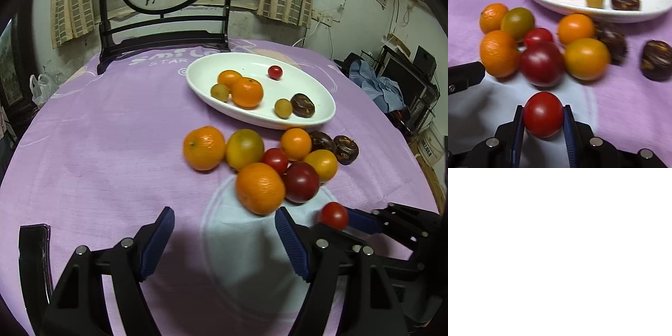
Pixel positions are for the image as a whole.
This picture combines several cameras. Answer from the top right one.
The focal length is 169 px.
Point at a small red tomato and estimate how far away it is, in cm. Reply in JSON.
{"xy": [543, 118], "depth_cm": 10.4}
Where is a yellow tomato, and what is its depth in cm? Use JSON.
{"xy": [587, 58], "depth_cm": 13.0}
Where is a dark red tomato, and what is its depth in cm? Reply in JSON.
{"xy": [542, 64], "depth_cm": 13.2}
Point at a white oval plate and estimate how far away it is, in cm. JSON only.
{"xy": [643, 13], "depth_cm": 14.8}
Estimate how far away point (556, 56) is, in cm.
13.4
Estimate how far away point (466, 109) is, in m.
0.146
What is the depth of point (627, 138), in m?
0.114
